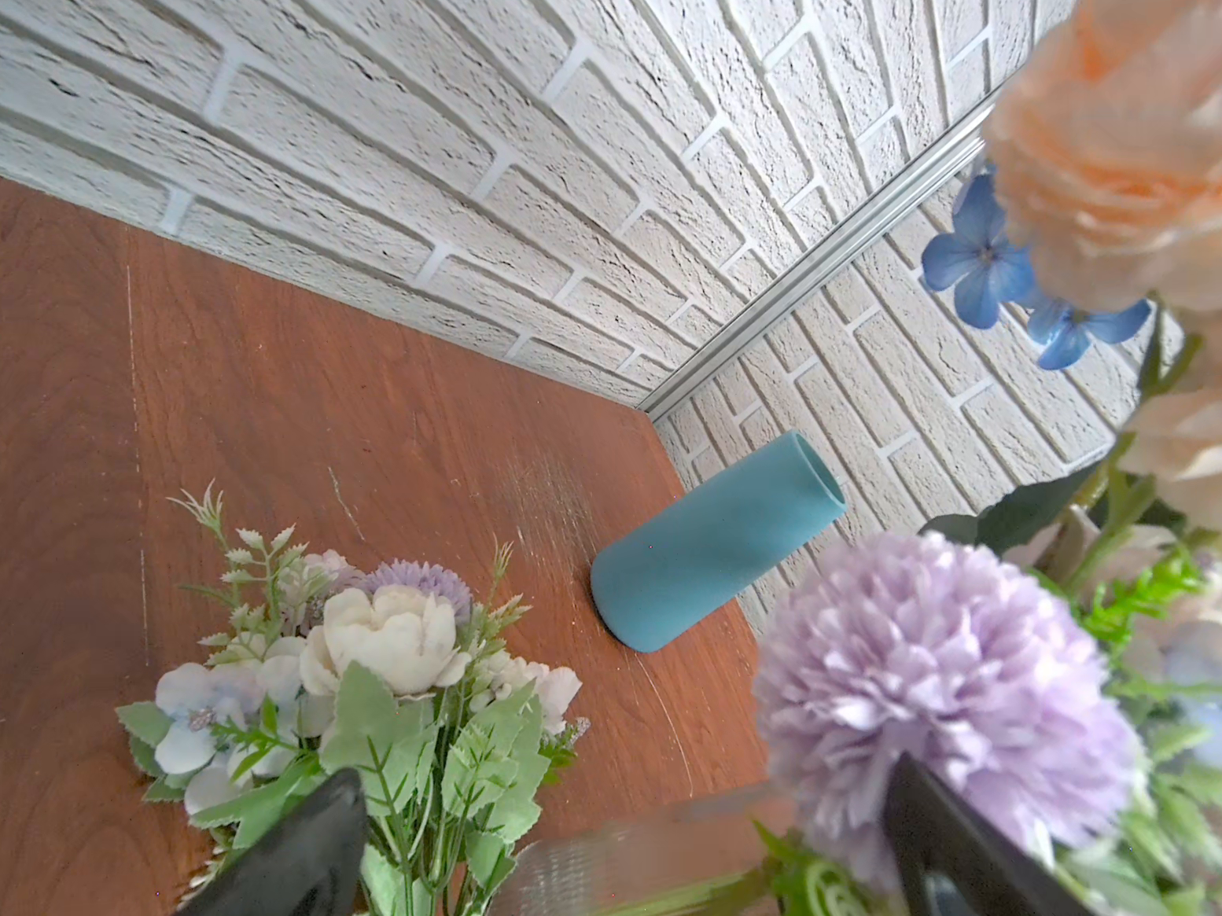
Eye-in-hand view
- Teleop here, how wide is the blue vase located at x=703, y=549 so I can set the jaws?
- Approx. 8.4 centimetres
- Of the white bloom located at x=394, y=634 and the blue vase located at x=703, y=549, which sits deeper in the scene?
- The blue vase
- How long is the blue vase located at x=703, y=549 please?
- Approx. 21.7 centimetres
